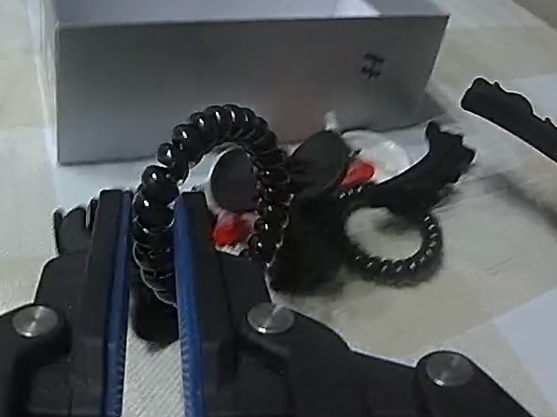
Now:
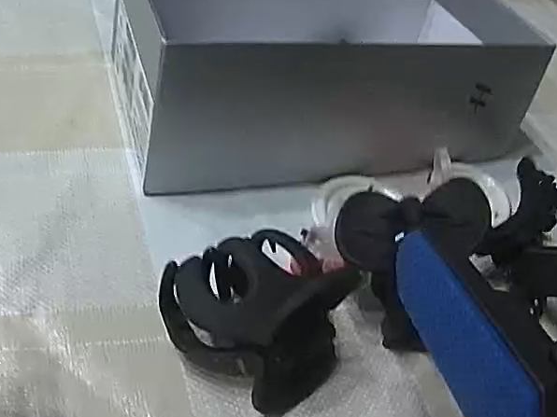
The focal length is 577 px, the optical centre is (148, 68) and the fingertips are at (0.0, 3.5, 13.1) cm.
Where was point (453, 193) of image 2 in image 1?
[318, 144]
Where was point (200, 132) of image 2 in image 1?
[103, 107]
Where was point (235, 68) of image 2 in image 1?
[127, 47]
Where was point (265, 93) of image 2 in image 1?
[157, 77]
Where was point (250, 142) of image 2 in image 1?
[152, 114]
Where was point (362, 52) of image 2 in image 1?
[248, 28]
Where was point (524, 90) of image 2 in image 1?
[422, 59]
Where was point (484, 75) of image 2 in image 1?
[374, 45]
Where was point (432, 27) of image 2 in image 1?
[340, 8]
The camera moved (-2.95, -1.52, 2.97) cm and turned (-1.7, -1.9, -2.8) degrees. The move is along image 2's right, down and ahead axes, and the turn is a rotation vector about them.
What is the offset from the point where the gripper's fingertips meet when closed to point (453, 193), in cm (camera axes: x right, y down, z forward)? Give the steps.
Same point in image 1: (318, 144)
Lens distortion: too large to triangulate
Estimated depth ≈ 15.3 cm
Right of the camera ≈ 9.2 cm
Down from the camera ≈ 3.8 cm
From the fingertips = (right, down, depth) - fingertips = (9.2, 3.8, 15.3) - (0.0, 3.5, 13.1) = (9.2, 0.3, 2.2) cm
Is that point where the fingertips would close? no
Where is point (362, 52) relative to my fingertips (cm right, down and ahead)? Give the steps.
Same point in image 1: (248, 28)
Lens distortion: too large to triangulate
Estimated depth ≈ 18.7 cm
Right of the camera ≈ 7.3 cm
Down from the camera ≈ -0.5 cm
From the fingertips = (right, down, depth) - fingertips = (7.3, -0.5, 18.7) - (0.0, 3.5, 13.1) = (7.3, -4.0, 5.6) cm
Is that point where the fingertips would close? no
